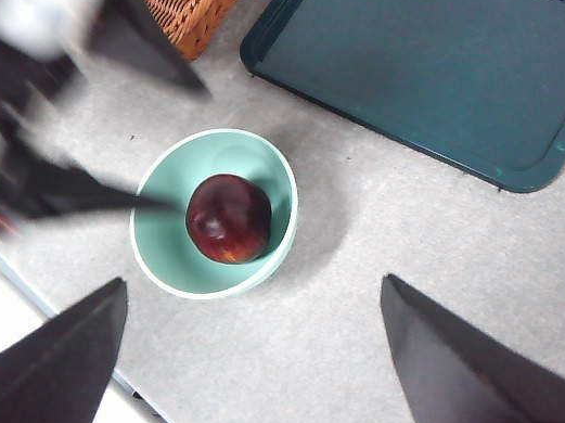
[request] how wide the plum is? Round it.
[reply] 6cm
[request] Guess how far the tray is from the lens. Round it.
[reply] 38cm
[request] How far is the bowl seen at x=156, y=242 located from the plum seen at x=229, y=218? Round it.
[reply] 6cm
